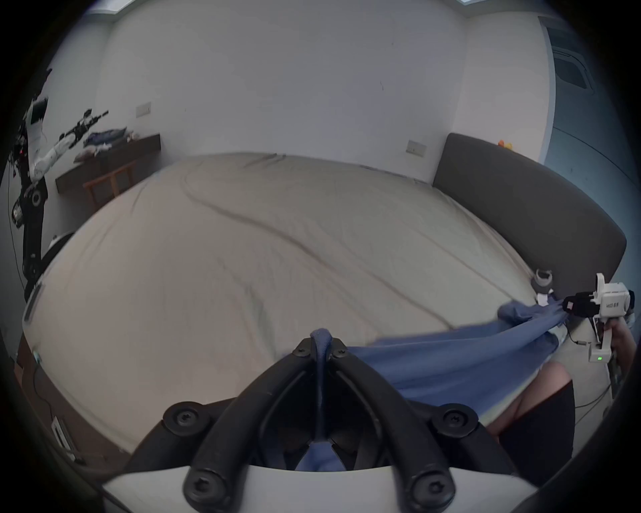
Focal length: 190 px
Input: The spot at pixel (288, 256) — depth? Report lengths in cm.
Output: 37.7 cm
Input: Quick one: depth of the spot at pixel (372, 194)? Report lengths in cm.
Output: 76.5 cm
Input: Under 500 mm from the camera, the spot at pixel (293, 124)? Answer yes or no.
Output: no
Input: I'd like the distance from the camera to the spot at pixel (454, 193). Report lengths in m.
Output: 1.111 m
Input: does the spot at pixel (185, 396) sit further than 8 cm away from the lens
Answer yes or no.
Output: yes
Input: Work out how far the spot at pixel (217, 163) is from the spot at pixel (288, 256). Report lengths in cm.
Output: 90.2 cm
